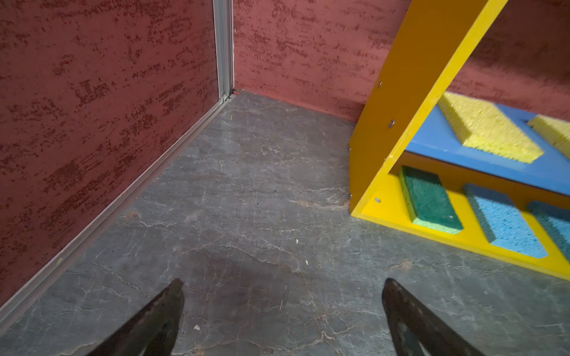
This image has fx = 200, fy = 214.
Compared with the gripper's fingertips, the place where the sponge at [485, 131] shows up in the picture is higher.
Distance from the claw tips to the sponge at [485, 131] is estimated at 0.287 meters.
